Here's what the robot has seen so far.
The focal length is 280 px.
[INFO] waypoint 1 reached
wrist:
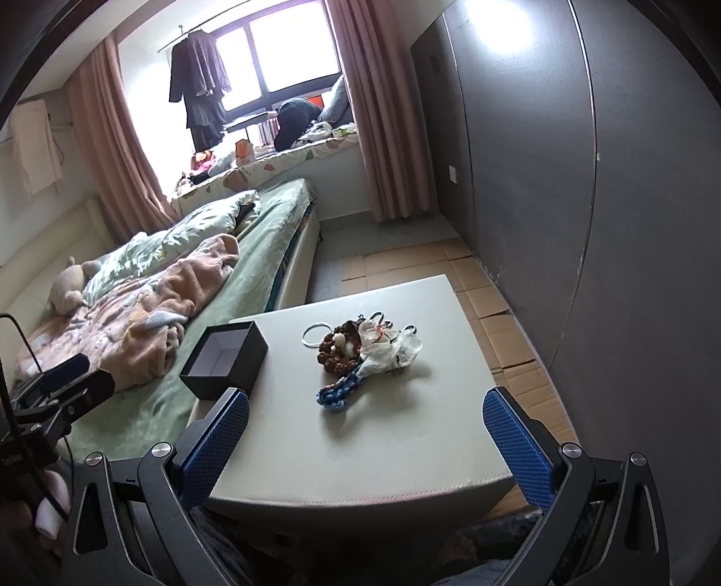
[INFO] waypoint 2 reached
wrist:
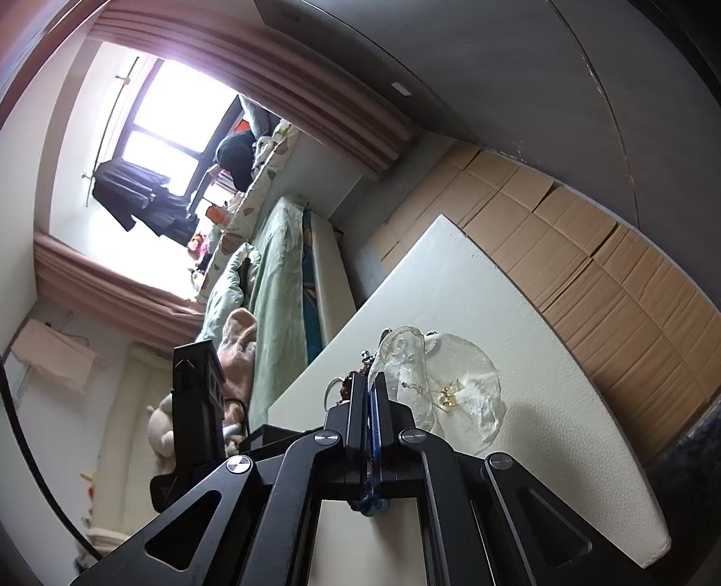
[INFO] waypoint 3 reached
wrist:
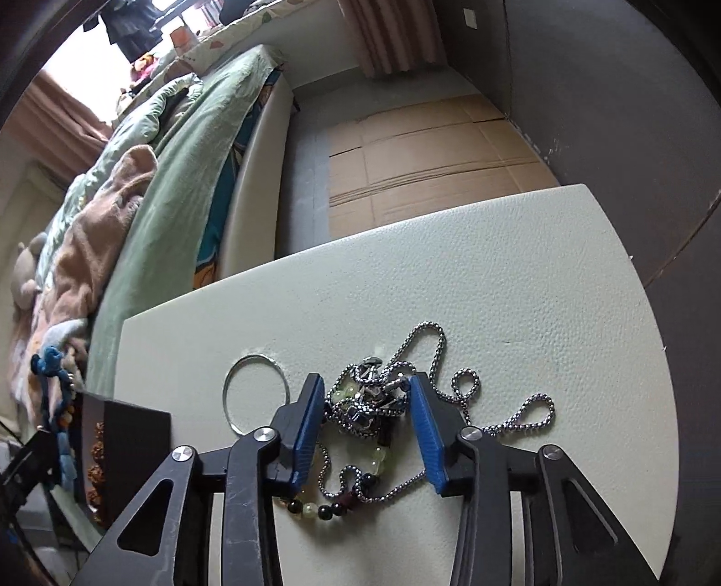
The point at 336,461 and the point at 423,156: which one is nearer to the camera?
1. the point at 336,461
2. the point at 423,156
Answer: 1
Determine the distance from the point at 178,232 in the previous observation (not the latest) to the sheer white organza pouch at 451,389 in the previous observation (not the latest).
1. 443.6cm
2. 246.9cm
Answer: 2
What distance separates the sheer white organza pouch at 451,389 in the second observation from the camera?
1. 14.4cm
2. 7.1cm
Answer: 1
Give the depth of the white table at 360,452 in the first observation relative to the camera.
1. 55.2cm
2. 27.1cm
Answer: 2
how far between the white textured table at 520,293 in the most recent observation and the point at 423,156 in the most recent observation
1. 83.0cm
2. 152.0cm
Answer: 1
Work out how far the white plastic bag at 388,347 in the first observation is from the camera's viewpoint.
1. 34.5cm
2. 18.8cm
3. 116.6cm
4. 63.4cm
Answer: 1
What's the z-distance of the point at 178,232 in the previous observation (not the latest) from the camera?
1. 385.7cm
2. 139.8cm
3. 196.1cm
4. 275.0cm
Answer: 3
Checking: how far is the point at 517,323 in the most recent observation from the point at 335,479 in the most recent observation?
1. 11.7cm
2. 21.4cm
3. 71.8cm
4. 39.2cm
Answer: 1
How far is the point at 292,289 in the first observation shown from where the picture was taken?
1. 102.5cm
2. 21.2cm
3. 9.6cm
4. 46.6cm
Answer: 1
